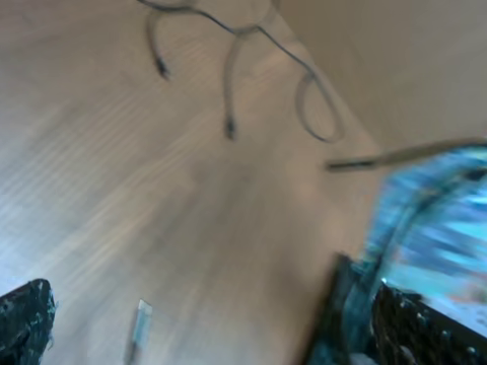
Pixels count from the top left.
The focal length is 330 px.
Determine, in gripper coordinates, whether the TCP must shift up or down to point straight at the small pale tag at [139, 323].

Move the gripper down.

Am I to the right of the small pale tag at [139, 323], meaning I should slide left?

yep

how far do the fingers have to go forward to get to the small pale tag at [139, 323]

19.8 centimetres along the approach axis.

